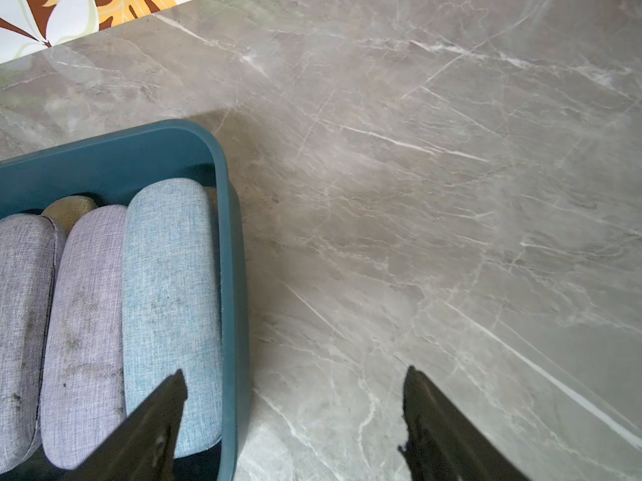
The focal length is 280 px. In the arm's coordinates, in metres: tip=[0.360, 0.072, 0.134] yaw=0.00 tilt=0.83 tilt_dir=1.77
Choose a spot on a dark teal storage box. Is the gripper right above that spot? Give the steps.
Dark teal storage box: pixel (105, 167)
Where the gripper would land: (323, 363)
Error right in the image ≈ -0.178 m
Error up in the image ≈ 0.145 m
Image right, in the arm's axes = (cos(yaw), sin(yaw)) = (cos(0.00), sin(0.00)) = (1.000, 0.000)
Image up, in the arm's axes = (-sin(yaw), cos(yaw)) = (0.000, 1.000)
Move = error right * image right + error up * image up = -0.178 * (1.000, 0.000) + 0.145 * (0.000, 1.000) = (-0.178, 0.145) m
Target = tip + move = (0.360, 0.072) + (-0.178, 0.145) = (0.182, 0.217) m
Length of the move = sqrt((-0.178)^2 + 0.145^2) = 0.230 m
Lined up (within 0.02 m)? 0.230 >= 0.02, so no
